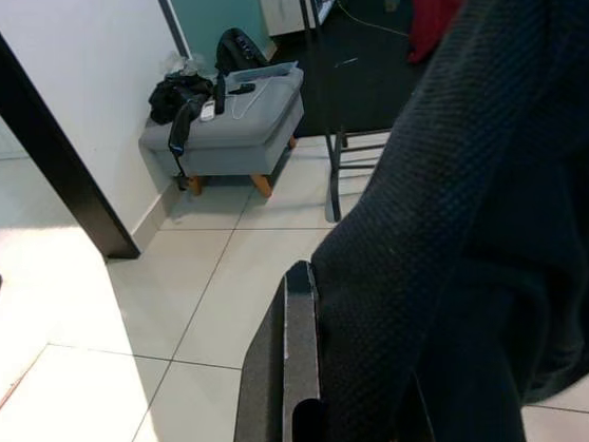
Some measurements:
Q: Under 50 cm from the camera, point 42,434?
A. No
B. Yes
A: A.
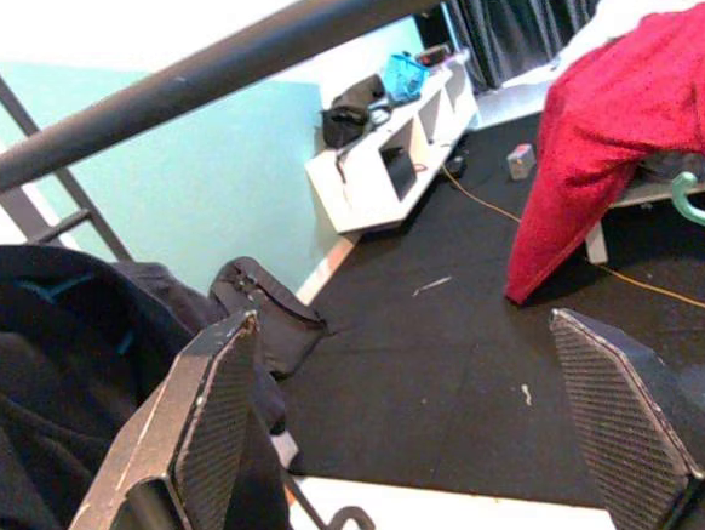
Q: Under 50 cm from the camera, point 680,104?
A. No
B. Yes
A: A.
